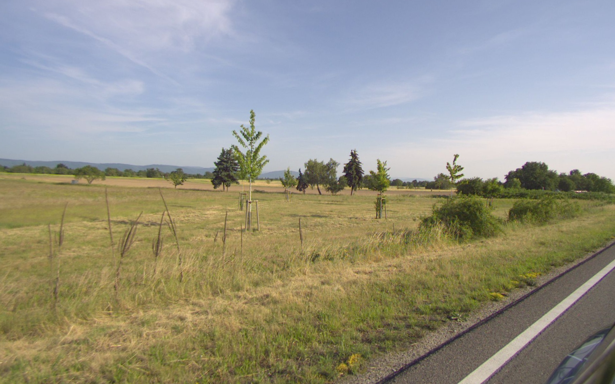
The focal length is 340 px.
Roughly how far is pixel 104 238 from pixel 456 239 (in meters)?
13.7

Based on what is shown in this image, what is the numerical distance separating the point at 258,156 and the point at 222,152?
63682mm

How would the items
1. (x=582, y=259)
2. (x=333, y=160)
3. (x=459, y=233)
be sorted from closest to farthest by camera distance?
(x=582, y=259) < (x=459, y=233) < (x=333, y=160)

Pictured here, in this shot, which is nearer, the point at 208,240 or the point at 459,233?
the point at 208,240

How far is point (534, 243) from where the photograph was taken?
9800mm

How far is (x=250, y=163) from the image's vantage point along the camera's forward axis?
620 inches

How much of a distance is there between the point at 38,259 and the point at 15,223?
7.89 metres

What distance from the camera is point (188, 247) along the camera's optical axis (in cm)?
1179

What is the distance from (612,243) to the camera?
32.6ft

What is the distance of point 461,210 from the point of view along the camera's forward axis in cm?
1559

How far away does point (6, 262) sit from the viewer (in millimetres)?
9301

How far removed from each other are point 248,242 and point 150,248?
11.4 ft

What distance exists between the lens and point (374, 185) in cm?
2377

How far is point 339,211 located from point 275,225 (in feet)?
34.0

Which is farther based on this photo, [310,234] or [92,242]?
[310,234]

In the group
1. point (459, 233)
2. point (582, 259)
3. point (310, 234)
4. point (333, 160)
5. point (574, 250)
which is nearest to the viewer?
point (582, 259)

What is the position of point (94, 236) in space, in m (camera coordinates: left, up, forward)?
(8.48, -1.70, 13.51)

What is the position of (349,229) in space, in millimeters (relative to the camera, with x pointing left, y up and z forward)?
(-2203, -1890, 17719)

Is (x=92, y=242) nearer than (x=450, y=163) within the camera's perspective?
Yes

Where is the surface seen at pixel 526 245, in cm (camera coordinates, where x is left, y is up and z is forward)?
(-611, -144, 954)

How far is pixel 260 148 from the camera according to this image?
53.1ft

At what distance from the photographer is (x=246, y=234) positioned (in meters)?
15.2

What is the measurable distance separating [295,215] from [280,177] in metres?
19.3
